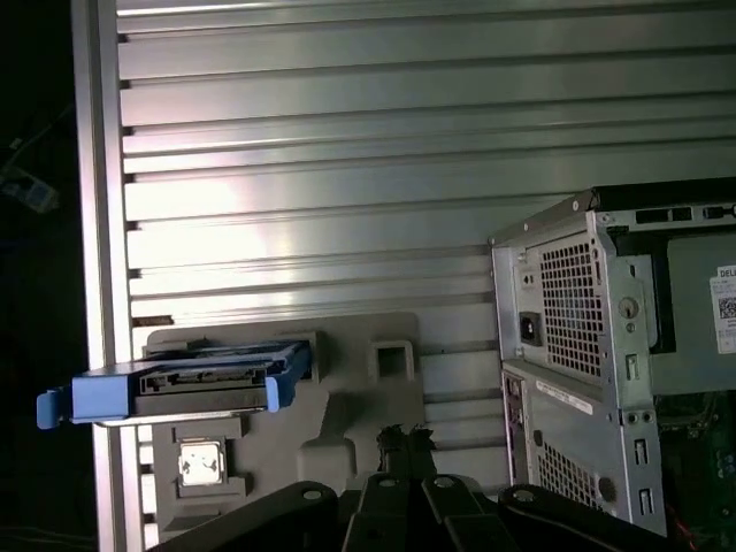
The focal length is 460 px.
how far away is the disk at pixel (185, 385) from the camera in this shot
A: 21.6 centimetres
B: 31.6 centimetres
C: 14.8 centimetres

A

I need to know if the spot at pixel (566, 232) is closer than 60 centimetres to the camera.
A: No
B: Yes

B

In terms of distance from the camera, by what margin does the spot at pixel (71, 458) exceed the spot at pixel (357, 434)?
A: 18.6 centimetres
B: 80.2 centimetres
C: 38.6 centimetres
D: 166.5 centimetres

B

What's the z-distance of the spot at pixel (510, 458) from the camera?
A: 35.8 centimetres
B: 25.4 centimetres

A

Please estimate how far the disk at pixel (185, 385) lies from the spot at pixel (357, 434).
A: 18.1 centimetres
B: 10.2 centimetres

A

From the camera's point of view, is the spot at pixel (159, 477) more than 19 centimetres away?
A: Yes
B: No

A

